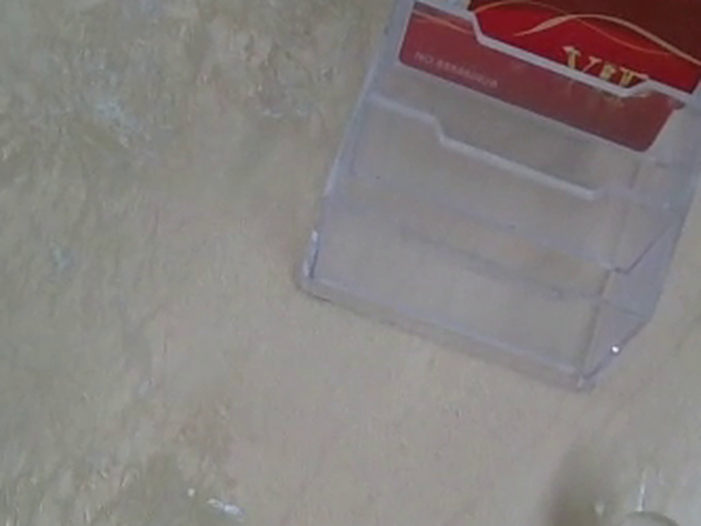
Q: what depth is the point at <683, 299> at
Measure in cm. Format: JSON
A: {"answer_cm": 28.5}
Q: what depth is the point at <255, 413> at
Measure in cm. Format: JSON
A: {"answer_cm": 26.7}
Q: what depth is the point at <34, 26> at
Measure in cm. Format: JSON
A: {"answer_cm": 29.7}
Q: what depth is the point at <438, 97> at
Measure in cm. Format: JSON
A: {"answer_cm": 30.0}
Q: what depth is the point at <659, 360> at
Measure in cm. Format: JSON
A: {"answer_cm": 27.8}
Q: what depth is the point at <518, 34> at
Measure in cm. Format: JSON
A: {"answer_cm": 24.7}
